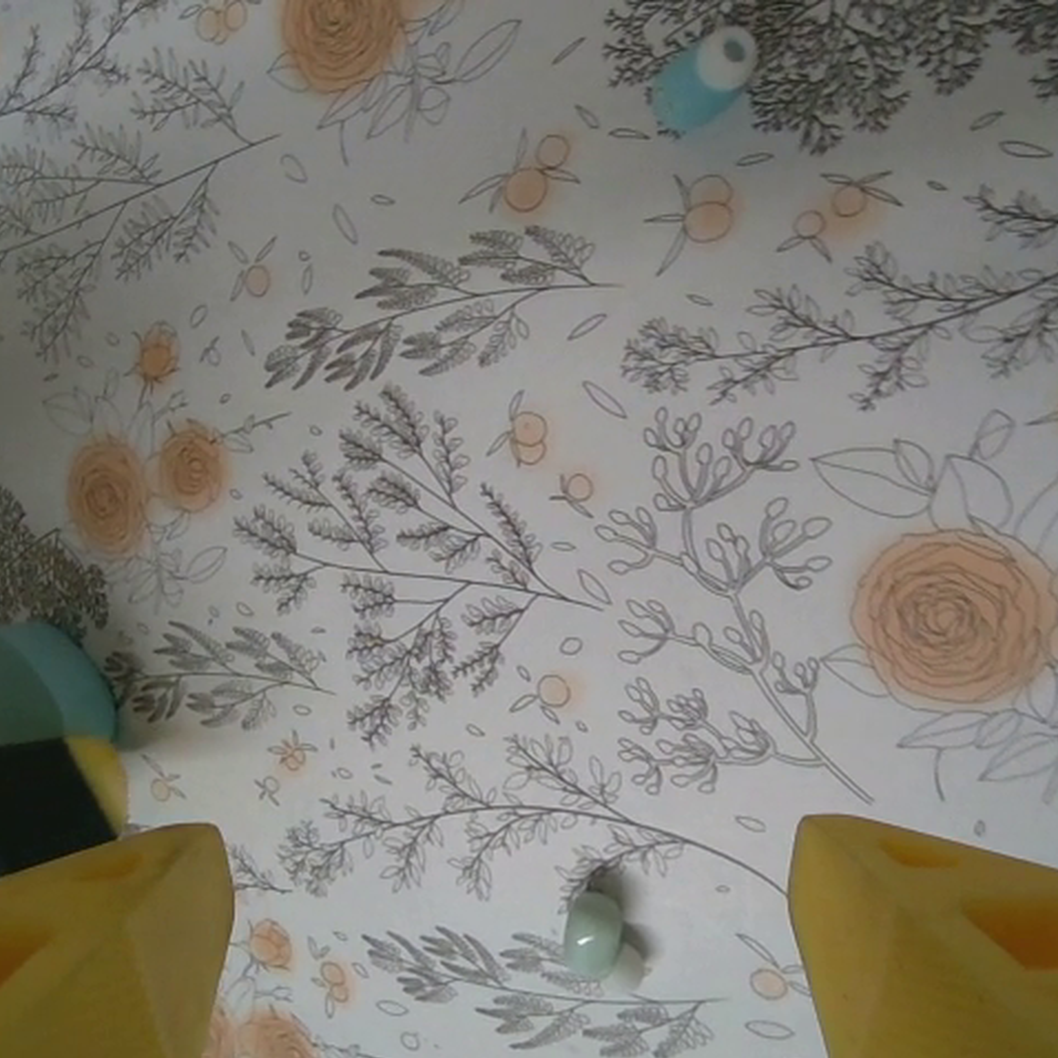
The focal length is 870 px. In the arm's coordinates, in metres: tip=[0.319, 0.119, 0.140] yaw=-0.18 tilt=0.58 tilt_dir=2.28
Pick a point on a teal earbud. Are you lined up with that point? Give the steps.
Teal earbud: pixel (698, 85)
Going straight down, the gripper lands at: (747, 635)
Error right in the image ≈ -0.006 m
Error up in the image ≈ 0.121 m
Image right, in the arm's axes = (cos(yaw), sin(yaw)) = (cos(-0.18), sin(-0.18)) = (0.984, -0.179)
Image up, in the arm's axes = (-sin(yaw), cos(yaw)) = (0.179, 0.984)
Move = error right · image right + error up · image up = -0.006 · (0.984, -0.179) + 0.121 · (0.179, 0.984) = (0.016, 0.120) m
Target = tip + move = (0.319, 0.119) + (0.016, 0.120) = (0.335, 0.239) m
Length of the move = √(0.016² + 0.120²) = 0.121 m
Lined up (within 0.02 m)? 0.121 ≥ 0.02, so no
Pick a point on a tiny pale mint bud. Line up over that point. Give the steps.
Tiny pale mint bud: pixel (598, 937)
Going straight down, the gripper lands at: (747, 635)
Error right in the image ≈ -0.034 m
Error up in the image ≈ -0.079 m
Image right, in the arm's axes = (cos(yaw), sin(yaw)) = (cos(-0.18), sin(-0.18)) = (0.984, -0.179)
Image up, in the arm's axes = (-sin(yaw), cos(yaw)) = (0.179, 0.984)
Move = error right · image right + error up · image up = -0.034 · (0.984, -0.179) + (-0.079) · (0.179, 0.984) = (-0.048, -0.072) m
Target = tip + move = (0.319, 0.119) + (-0.048, -0.072) = (0.271, 0.047) m
Length of the move = √((-0.048)² + (-0.072)²) = 0.087 m
Lined up before moving (within 0.02 m)? 0.087 ≥ 0.02, so no
